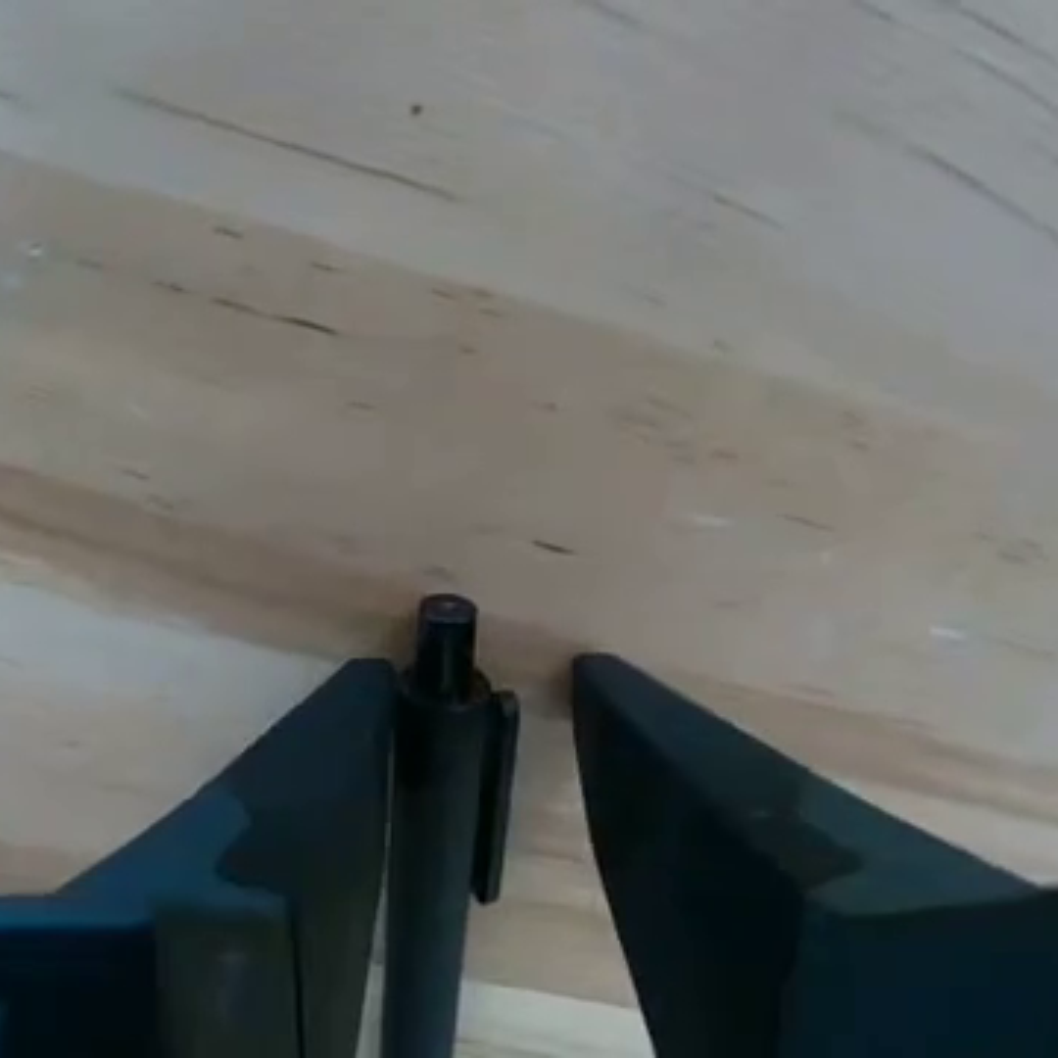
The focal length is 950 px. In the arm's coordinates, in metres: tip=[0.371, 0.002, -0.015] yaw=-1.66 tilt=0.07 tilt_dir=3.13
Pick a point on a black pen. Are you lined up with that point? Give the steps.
Black pen: pixel (439, 794)
Going straight down, the gripper lands at: (494, 691)
Offset right in the picture ≈ -0.007 m
Offset up in the picture ≈ -0.004 m
Picture right, in the arm's axes = (cos(yaw), sin(yaw)) = (cos(-1.66), sin(-1.66)) = (-0.089, -0.996)
Picture up, in the arm's axes = (-sin(yaw), cos(yaw)) = (0.996, -0.089)
Move = offset right × picture right + offset up × picture up = -0.007 × (-0.089, -0.996) + (-0.004) × (0.996, -0.089) = (-0.003, 0.007) m
New position = tip + move = (0.371, 0.002) + (-0.003, 0.007) = (0.368, 0.009) m
Distance to move = √((-0.003)² + 0.007²) = 0.008 m
Lined up (within 0.02 m)? 0.008 < 0.02, so yes
